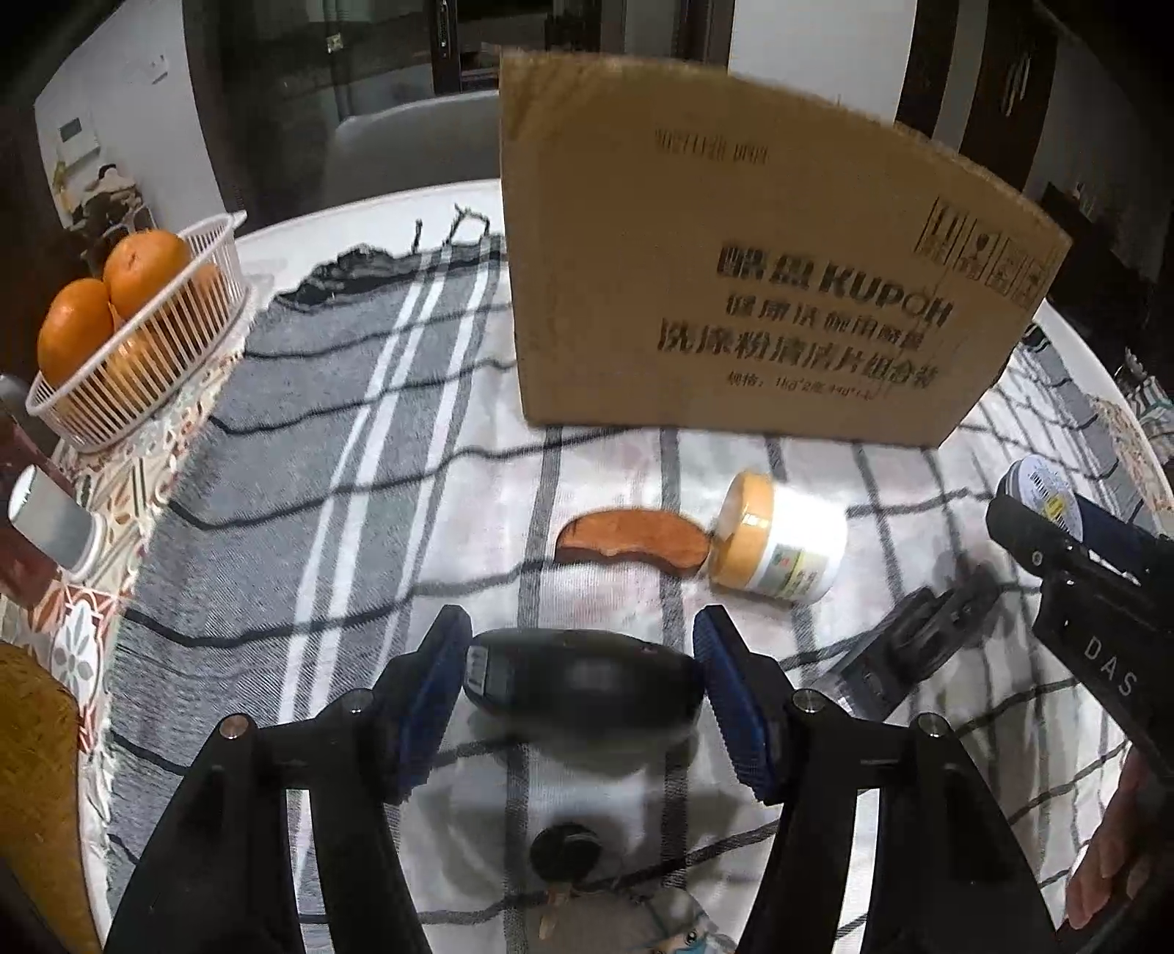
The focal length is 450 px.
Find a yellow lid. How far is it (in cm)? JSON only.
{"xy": [748, 508], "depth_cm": 13.4}
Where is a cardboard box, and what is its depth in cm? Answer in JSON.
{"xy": [727, 253], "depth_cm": 11.9}
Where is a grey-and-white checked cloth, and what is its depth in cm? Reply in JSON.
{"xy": [368, 478], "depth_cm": 18.3}
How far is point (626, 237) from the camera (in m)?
0.117
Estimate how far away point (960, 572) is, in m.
0.160
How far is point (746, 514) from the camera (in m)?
0.133
